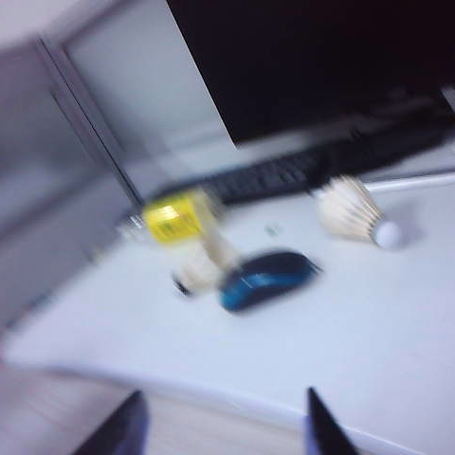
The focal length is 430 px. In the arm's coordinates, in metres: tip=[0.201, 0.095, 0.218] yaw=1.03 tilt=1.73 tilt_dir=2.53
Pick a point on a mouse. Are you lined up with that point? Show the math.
Mouse: pixel (268, 275)
Spot straight below the gripper: below the image
Gap right in the image ≈ -0.042 m
Gap up in the image ≈ 0.280 m
Image right, in the arm's axes = (cos(yaw), sin(yaw)) = (cos(1.03), sin(1.03)) = (0.515, 0.857)
Image up, in the arm's axes = (-sin(yaw), cos(yaw)) = (-0.857, 0.515)
Move = gap right · image right + gap up · image up = -0.042 · (0.515, 0.857) + 0.280 · (-0.857, 0.515) = (-0.262, 0.108) m
Target = tip + move = (0.201, 0.095) + (-0.262, 0.108) = (-0.061, 0.203) m
Distance to move = √((-0.262)² + 0.108²) = 0.283 m
Lined up (within 0.02 m)? 0.283 ≥ 0.02, so no
